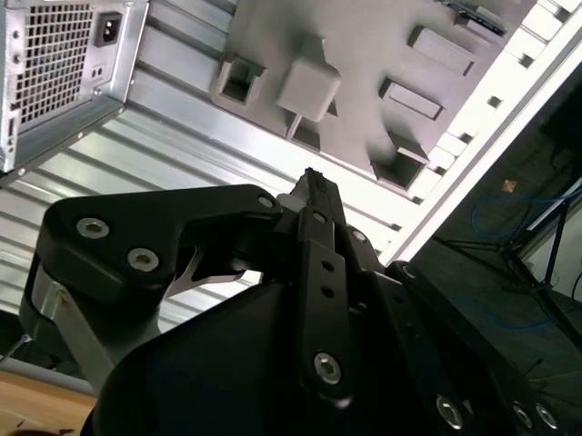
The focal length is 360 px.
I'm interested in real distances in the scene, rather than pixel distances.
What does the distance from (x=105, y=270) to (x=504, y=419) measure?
0.089 meters

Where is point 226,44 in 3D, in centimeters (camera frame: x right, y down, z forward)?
(-5.5, -14.8, 31.1)

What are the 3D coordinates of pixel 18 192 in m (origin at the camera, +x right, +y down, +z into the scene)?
(-0.307, -0.026, 0.403)

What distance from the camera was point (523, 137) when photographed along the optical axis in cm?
116.6

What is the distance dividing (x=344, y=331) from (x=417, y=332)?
0.067 ft

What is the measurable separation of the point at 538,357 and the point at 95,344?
218.4 cm

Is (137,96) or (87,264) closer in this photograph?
(87,264)

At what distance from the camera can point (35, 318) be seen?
0.084m

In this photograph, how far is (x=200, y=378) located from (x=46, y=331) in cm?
4.8

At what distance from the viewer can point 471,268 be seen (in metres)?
1.438

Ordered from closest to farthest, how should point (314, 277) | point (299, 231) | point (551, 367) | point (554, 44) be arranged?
1. point (314, 277)
2. point (299, 231)
3. point (554, 44)
4. point (551, 367)

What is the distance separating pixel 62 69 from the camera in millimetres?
245

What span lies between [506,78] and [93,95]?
0.361 m

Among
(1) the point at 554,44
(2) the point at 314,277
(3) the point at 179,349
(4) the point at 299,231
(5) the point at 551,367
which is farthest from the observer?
(5) the point at 551,367

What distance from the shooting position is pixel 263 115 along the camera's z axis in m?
0.342

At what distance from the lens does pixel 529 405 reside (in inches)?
3.24

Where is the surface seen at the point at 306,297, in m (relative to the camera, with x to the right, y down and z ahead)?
(0.004, 0.018, 0.081)

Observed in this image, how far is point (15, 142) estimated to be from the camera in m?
0.199

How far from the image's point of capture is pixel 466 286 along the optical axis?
1.494 m

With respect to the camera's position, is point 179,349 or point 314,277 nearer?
point 179,349

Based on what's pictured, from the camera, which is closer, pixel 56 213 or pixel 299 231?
pixel 56 213

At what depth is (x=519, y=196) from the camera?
1284 mm

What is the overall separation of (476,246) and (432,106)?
1173mm
